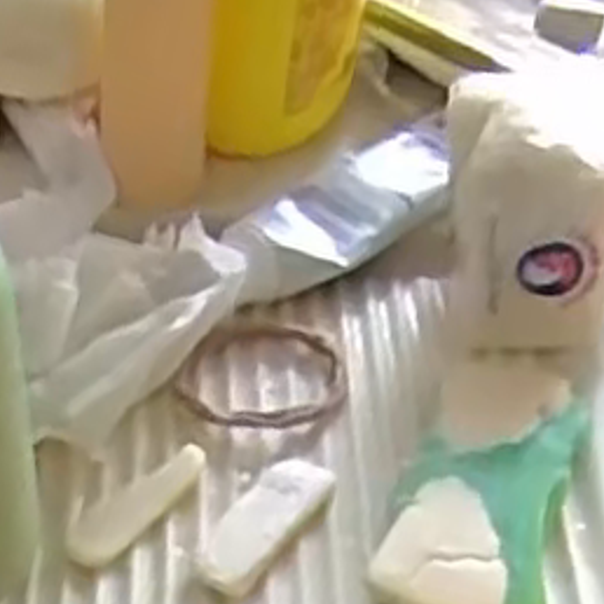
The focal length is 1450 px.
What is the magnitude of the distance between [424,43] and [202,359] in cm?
18.6

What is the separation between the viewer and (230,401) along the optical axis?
1.641 ft

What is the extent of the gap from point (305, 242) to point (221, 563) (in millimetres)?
149

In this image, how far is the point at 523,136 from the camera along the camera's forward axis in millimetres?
500

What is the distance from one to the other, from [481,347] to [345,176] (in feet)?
0.332

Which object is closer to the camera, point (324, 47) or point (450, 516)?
point (450, 516)

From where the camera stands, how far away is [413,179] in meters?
0.595

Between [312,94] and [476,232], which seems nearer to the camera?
[476,232]

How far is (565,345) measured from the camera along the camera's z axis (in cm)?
52.8

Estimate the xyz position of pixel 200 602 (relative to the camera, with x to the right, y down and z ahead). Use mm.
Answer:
(-31, 91, 434)

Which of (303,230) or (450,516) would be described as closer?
(450,516)

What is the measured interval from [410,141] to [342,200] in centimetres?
4.2

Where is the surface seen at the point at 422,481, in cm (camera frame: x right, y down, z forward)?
(3.8, 5.6, 45.9)

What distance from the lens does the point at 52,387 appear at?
0.466 metres

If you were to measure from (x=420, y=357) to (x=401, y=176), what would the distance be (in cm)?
11.1

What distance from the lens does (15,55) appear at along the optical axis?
555 mm

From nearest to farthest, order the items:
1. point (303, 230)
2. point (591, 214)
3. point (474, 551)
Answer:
1. point (474, 551)
2. point (591, 214)
3. point (303, 230)

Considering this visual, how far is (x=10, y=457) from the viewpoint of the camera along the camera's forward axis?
1.355 feet

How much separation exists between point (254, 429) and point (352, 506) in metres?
0.044

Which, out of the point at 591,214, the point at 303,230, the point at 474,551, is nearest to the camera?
the point at 474,551

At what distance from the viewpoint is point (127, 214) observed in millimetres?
586

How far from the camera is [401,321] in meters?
0.561

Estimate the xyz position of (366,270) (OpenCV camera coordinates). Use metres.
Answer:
(0.024, -0.012, 0.561)
